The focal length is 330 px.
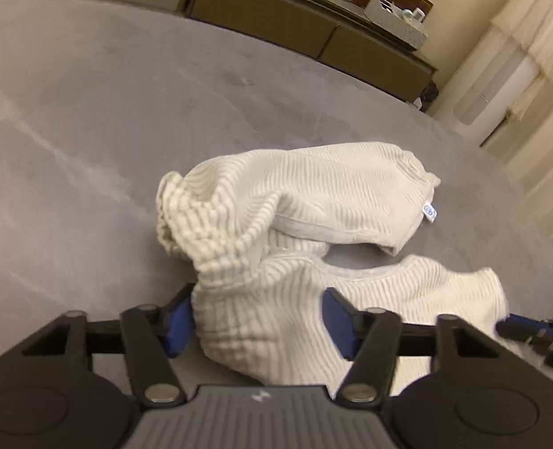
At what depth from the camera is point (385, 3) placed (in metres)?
1.163

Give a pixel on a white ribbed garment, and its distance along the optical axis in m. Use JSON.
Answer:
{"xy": [304, 237], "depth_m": 0.197}

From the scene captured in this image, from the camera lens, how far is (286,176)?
0.688 feet

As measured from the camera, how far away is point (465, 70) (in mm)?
1467

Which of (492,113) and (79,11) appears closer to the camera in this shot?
(79,11)

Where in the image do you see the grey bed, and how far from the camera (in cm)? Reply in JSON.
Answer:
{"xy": [37, 116], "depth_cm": 18.3}

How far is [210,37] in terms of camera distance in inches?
14.21

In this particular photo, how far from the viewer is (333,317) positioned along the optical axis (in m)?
0.124

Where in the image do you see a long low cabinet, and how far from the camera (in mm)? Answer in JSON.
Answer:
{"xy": [260, 5], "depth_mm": 1054}

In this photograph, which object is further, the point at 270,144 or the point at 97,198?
the point at 270,144

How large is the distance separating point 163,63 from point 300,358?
0.934 ft

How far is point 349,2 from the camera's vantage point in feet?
4.156

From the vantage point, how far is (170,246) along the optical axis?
15.9 cm

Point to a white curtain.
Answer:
[549, 27]

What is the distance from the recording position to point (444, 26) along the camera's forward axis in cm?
146.4

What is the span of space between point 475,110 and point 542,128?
1.391ft

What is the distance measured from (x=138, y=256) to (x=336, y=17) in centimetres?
132.2

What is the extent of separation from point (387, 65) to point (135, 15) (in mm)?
1247

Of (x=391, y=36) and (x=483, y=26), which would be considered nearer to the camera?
(x=391, y=36)

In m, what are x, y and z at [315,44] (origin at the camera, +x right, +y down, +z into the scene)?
(0.164, -0.723, 1.206)

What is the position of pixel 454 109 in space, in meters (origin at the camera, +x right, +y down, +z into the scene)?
(0.981, -0.625, 1.573)
